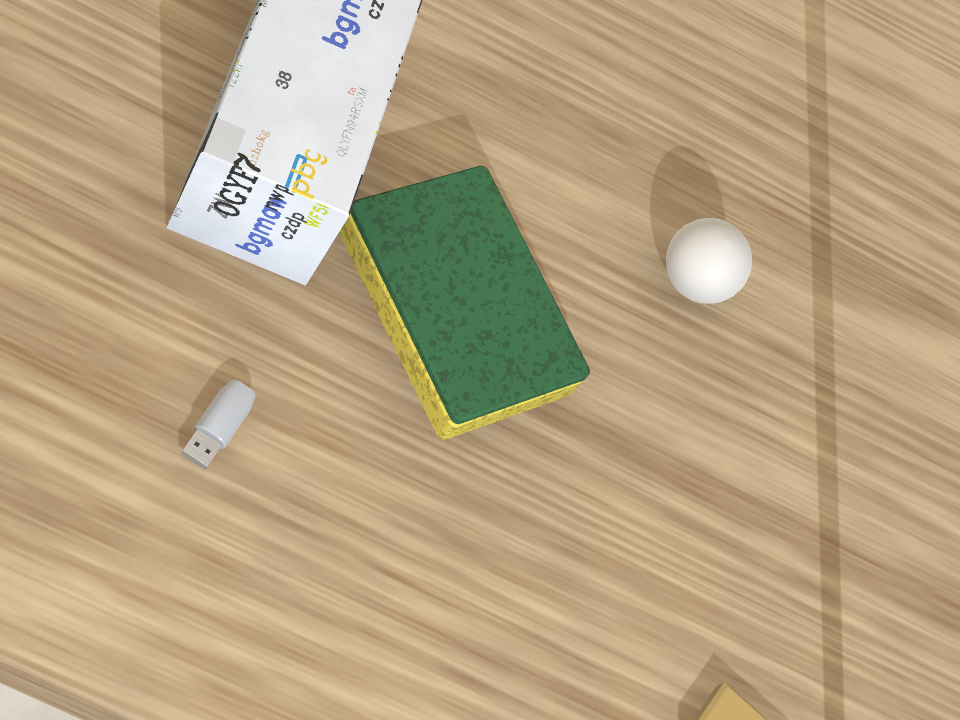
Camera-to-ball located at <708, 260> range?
0.872 meters
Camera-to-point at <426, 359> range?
0.812 meters
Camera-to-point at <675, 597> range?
0.835 meters
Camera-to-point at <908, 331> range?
0.944 meters
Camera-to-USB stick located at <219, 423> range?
0.781 meters
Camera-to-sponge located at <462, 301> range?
0.829 meters
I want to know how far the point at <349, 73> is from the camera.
0.806 meters
